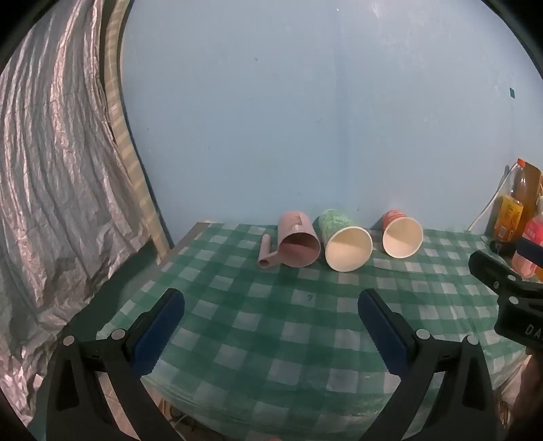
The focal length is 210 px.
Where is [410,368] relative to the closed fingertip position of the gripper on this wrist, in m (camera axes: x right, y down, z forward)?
(0.050, 0.015, -0.082)

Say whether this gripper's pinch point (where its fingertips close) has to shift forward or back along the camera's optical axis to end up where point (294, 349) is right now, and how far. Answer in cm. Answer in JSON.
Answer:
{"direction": "forward", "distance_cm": 9.6}

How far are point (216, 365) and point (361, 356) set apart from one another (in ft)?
0.590

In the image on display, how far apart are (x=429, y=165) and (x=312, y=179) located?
0.953ft

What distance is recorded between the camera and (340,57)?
29.5cm

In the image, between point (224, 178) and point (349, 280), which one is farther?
point (224, 178)

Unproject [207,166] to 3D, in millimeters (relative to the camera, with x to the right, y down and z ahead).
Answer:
(-151, -149, 472)

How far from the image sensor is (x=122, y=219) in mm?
455

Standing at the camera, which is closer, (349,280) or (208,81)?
(349,280)

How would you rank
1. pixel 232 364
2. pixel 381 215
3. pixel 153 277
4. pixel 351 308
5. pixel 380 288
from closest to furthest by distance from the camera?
pixel 232 364
pixel 351 308
pixel 380 288
pixel 153 277
pixel 381 215

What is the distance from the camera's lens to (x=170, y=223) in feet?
1.905

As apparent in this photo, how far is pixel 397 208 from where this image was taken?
43.0 centimetres

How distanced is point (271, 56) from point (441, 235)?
0.589 meters

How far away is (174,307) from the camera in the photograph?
9.1 cm

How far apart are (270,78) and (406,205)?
41.9cm

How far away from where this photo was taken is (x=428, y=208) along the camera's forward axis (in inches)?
16.16

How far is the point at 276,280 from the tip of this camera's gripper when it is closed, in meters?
0.217

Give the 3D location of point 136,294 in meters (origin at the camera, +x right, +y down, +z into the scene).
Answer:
(-0.239, 0.120, 0.306)

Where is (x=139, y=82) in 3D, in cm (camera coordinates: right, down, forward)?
(-35.2, -39.6, 37.8)

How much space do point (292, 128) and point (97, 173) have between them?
0.484 metres

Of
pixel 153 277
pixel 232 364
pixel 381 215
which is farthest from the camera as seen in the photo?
pixel 381 215

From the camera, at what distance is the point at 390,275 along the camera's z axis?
0.324 metres

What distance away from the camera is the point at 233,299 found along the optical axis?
0.308 meters

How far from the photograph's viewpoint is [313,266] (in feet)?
1.199

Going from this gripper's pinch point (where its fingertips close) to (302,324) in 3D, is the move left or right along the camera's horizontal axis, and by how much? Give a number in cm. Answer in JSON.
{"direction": "right", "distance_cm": 4.4}

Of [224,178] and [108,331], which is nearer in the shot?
[108,331]

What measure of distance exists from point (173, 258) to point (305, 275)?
0.883 ft
